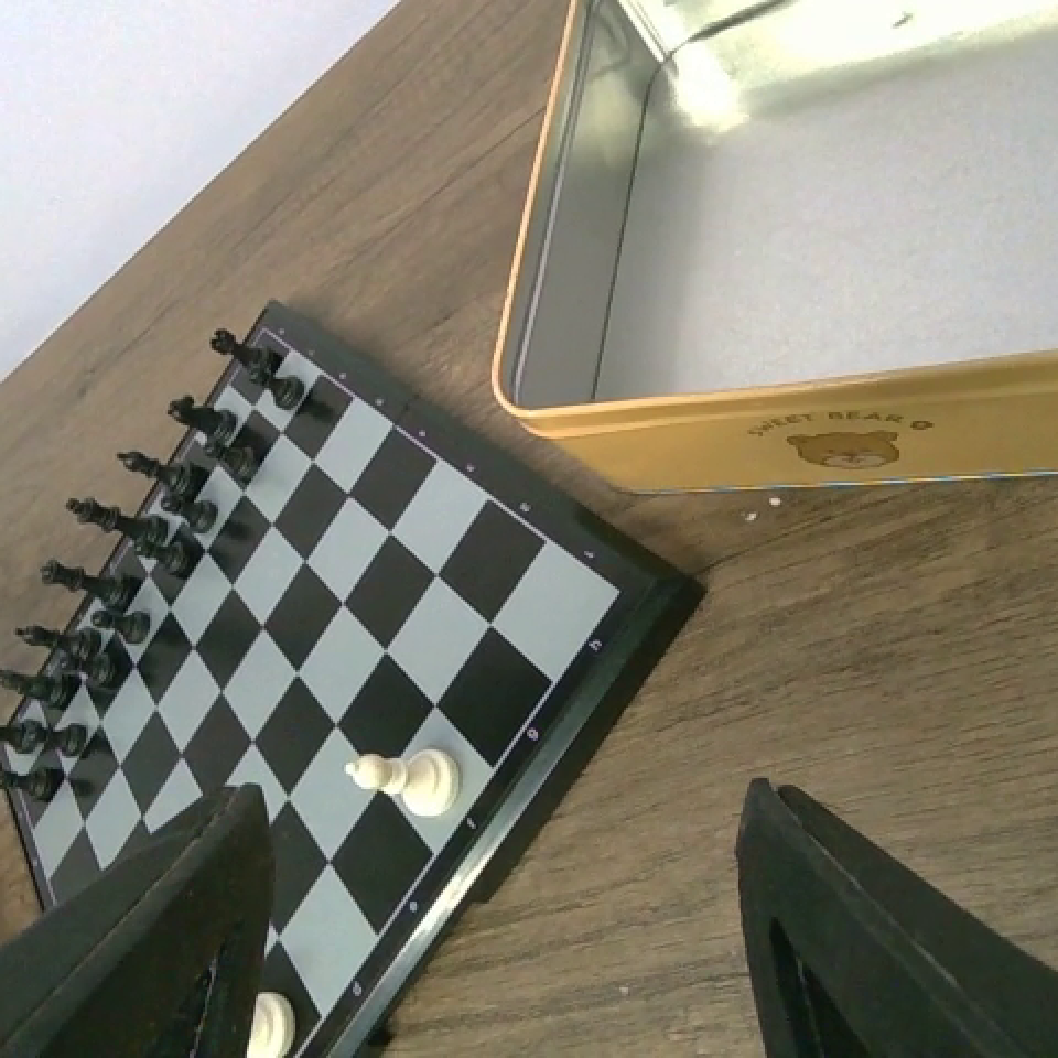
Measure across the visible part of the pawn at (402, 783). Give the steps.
Actual span ≈ 3.1 cm
Edge pixels: (355, 783), (457, 783)
Span in the image = 457 - 355 = 102 px
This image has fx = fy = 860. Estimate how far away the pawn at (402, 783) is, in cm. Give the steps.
Distance from the camera = focal length · actual span / span in the image = 860 · 3.1 / 102 = 26.1 cm
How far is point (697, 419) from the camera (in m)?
0.213
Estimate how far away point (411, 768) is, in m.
0.262
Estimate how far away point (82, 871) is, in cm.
36.4
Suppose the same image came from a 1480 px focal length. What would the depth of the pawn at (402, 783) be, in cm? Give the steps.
Distance from the camera = focal length · actual span / span in the image = 1480 · 3.1 / 102 = 45.0 cm
